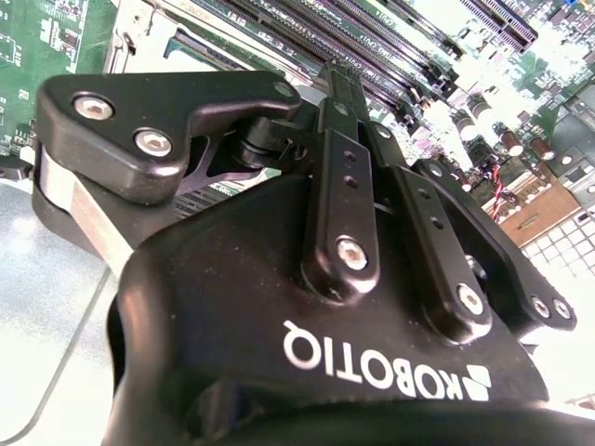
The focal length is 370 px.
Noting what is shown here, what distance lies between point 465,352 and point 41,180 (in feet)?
0.305

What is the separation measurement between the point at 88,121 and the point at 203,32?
9.6cm

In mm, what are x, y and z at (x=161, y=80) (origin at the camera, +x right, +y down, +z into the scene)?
(-32, -33, 86)

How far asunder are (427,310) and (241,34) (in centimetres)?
13.0

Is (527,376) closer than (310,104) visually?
Yes

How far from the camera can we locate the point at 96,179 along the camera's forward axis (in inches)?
2.82

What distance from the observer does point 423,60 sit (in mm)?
152

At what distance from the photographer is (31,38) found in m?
0.152

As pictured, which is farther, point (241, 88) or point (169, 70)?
point (169, 70)

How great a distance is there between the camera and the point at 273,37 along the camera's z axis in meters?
0.149

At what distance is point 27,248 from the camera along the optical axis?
18.0 cm

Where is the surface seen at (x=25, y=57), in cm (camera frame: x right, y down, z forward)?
(-11.7, -7.1, 15.7)

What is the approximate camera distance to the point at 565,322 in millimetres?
84

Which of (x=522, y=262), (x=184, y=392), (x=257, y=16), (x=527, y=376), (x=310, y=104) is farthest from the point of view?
(x=257, y=16)

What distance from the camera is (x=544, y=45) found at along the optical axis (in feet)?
0.497

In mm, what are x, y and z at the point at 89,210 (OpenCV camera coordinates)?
(-41, -2, 73)

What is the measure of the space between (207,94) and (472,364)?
82mm

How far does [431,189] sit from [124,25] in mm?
132

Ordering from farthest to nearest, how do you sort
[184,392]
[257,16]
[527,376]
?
[257,16]
[527,376]
[184,392]

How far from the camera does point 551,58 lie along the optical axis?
0.508ft

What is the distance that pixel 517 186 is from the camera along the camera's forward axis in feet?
0.601

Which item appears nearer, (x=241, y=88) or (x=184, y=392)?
(x=184, y=392)

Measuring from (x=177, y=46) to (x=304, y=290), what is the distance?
0.127 meters
